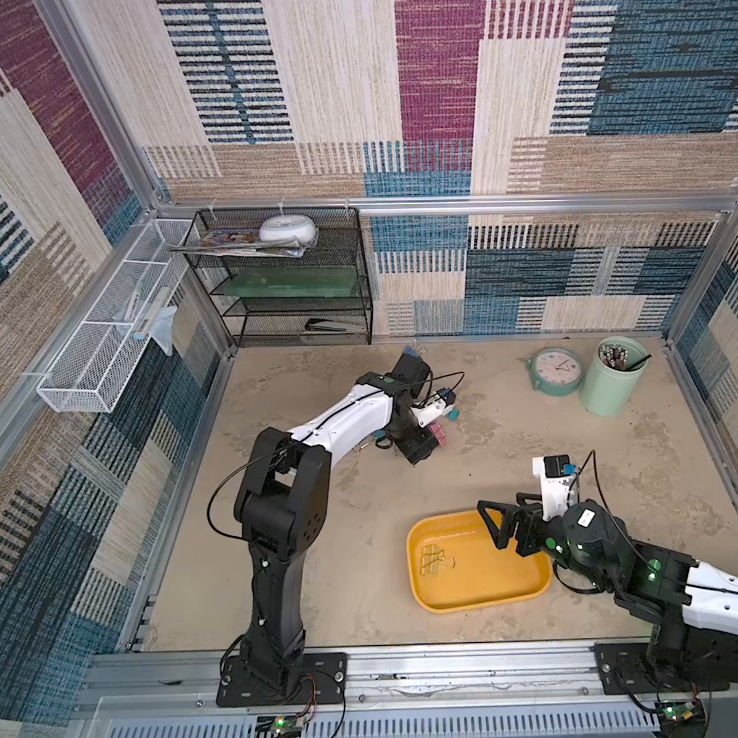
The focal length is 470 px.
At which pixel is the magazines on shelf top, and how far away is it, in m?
(240, 241), 0.933 m
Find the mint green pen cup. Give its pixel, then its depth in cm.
(607, 392), 103.3 cm
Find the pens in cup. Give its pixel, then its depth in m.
(617, 358), 0.951 m
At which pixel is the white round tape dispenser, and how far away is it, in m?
(281, 230), 0.910 m
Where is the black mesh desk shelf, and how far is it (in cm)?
(296, 277), 109.3 cm
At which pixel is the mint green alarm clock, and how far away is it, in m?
(551, 371), 1.125 m
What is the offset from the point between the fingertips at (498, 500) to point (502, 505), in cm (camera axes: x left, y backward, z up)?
0.6, 8.8, 1.5
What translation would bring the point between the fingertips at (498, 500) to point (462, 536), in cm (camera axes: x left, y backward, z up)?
5.0, -13.5, -10.2
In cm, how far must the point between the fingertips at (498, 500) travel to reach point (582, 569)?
17.8
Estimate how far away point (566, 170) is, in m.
0.926
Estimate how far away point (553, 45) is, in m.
0.751
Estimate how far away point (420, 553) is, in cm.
87.0
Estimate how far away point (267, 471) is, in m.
0.543
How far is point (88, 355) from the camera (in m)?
0.728
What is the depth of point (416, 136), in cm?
86.4
